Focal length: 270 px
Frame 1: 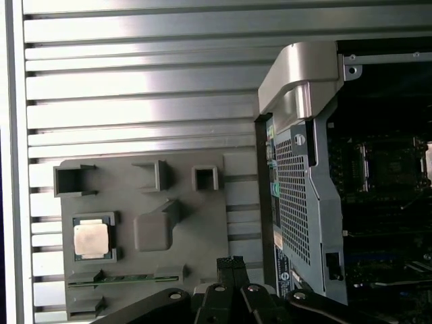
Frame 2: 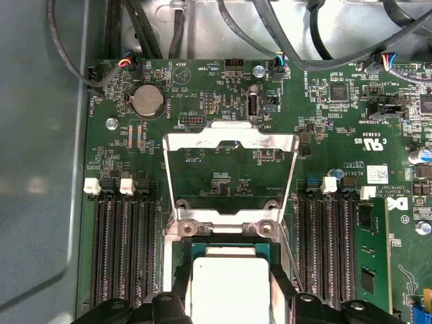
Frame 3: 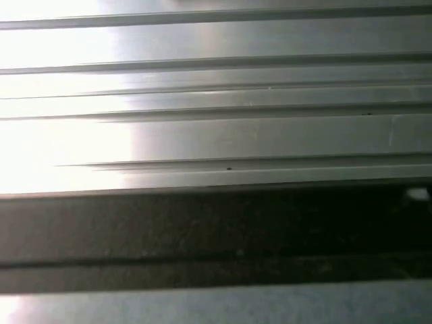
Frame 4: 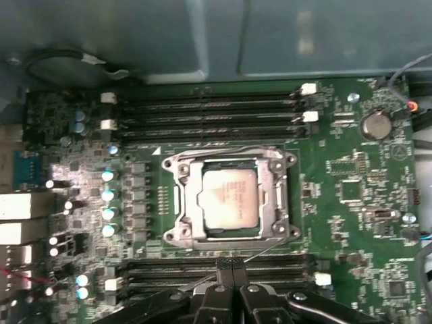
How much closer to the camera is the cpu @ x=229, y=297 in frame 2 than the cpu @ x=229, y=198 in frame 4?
2.3 in.
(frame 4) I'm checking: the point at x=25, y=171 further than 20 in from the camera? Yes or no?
No.
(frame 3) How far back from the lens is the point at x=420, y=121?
Roughly 8.4 in.
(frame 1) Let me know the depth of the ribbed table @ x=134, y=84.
Roughly 14.4 in.
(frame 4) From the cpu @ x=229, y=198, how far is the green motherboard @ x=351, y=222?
Roughly 3.7 in.
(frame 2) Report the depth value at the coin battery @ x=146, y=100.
Roughly 6.6 in.
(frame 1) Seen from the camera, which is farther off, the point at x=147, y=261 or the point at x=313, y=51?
The point at x=147, y=261.
